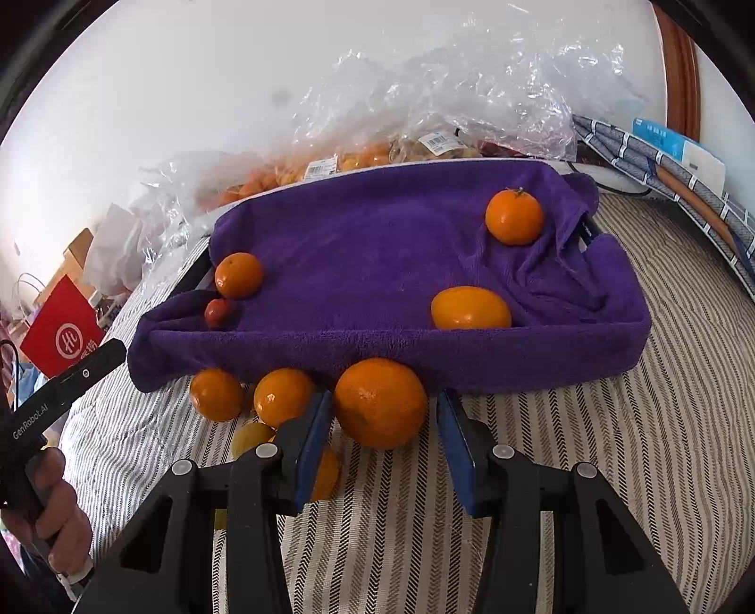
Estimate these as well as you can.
With x increasing rightward in the image, would sorting the list [the larger orange located at (216, 393), the orange fruit located at (381, 399)] by descending x leave it unchanged? Answer in JSON.
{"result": "no"}
When shrinking the frame from the left edge only, which survives the crop longest, the orange fruit located at (381, 399) or the larger orange located at (216, 393)? Answer in JSON.
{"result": "the orange fruit"}
